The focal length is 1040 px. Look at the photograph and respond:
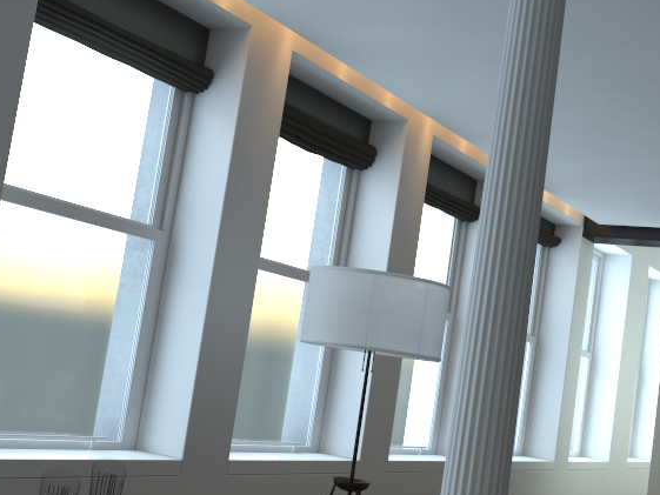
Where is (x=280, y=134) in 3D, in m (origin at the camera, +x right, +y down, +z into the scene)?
(-0.30, -0.69, 6.41)

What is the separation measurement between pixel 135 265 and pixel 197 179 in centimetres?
58

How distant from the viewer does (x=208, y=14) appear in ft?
18.1

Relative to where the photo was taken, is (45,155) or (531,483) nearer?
(45,155)

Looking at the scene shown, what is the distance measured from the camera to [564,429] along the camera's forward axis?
1025 cm

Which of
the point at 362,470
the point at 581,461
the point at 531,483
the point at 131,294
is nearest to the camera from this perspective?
the point at 131,294

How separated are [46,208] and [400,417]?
3964 millimetres

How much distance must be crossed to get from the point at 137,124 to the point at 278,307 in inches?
65.7

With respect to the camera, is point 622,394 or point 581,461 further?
point 622,394

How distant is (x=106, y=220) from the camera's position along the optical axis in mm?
5246

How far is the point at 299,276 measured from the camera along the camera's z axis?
22.1 ft

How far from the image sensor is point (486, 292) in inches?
109

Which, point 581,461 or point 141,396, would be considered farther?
point 581,461

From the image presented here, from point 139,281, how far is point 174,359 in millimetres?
450

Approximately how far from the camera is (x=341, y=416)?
7.03 meters

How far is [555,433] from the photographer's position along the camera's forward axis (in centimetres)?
1013

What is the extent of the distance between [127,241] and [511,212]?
302cm

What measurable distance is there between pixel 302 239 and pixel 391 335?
2139 mm

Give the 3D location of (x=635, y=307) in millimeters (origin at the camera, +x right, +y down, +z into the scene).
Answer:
(3535, 694, 12068)

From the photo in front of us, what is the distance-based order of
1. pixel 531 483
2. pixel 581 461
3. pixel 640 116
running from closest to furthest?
pixel 640 116 < pixel 531 483 < pixel 581 461

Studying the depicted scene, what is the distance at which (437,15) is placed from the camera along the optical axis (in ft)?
16.5

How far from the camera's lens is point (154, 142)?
5.58 meters

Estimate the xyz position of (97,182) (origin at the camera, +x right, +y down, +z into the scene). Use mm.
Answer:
(-1170, -325, 5236)
